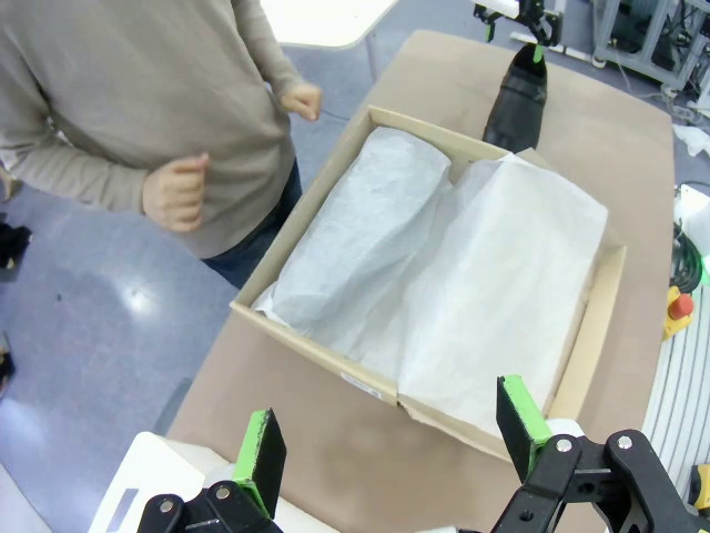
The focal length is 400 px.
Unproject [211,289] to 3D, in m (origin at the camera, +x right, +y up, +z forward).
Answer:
(-0.625, -0.071, 1.670)

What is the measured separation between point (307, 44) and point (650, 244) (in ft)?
2.63

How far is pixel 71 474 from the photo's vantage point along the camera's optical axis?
4.671 ft

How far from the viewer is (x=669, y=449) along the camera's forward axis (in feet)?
1.66

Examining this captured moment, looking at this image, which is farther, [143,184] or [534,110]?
[534,110]

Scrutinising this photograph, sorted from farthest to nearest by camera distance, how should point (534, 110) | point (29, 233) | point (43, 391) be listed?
point (29, 233)
point (43, 391)
point (534, 110)

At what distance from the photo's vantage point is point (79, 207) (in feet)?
6.59

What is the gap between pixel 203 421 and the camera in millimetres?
509

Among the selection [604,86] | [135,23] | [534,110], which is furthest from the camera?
[604,86]

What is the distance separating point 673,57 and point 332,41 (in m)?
2.21

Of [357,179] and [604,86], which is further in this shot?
[604,86]

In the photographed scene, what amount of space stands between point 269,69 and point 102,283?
5.497ft

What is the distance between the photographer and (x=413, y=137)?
53.3 cm

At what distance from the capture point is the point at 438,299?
1.347ft

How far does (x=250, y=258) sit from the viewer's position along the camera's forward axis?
803 millimetres

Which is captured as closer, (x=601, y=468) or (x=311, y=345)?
(x=601, y=468)

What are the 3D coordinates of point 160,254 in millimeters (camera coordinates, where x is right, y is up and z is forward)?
(-937, 86, 1778)

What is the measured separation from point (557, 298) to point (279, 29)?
0.86m

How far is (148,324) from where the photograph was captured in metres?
1.65

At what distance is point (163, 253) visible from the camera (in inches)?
69.91

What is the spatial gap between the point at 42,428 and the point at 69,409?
25.9 centimetres

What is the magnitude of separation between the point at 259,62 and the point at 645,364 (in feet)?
2.50

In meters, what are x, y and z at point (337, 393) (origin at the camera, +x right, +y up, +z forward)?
(-0.023, -0.156, 0.504)
